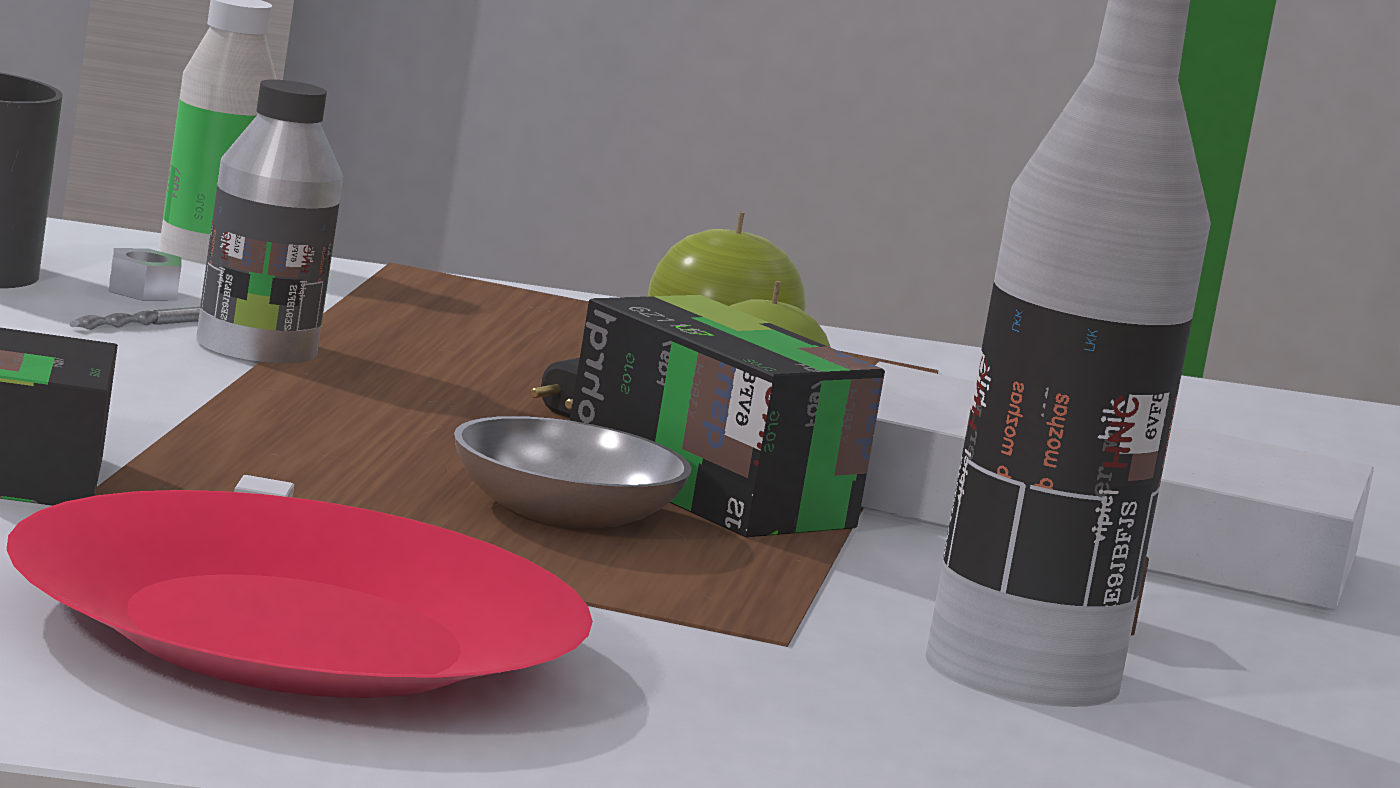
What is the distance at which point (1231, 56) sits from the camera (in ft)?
11.726

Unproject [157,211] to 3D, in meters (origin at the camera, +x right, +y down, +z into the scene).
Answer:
(-0.566, -0.191, 4.558)

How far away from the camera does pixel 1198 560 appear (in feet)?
6.070

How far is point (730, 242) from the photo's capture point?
204.8 centimetres

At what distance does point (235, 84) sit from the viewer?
2115mm

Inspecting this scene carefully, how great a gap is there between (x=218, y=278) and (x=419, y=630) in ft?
1.319

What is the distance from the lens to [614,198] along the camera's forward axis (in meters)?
5.102

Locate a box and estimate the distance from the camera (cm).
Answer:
(734, 409), 180.3 cm

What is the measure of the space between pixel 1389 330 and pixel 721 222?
2.598ft

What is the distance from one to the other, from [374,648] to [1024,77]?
11.112 ft

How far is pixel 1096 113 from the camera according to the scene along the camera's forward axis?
1613 mm

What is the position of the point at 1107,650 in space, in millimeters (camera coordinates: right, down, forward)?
(154, 97, 1653)

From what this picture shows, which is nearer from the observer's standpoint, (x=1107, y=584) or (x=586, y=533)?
(x=1107, y=584)

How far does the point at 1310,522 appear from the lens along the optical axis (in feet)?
6.024

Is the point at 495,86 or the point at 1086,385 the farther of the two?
the point at 495,86

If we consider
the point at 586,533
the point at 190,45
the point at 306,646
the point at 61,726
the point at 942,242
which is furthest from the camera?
the point at 942,242

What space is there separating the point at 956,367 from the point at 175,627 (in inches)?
28.01

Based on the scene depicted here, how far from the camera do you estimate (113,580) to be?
158.3cm
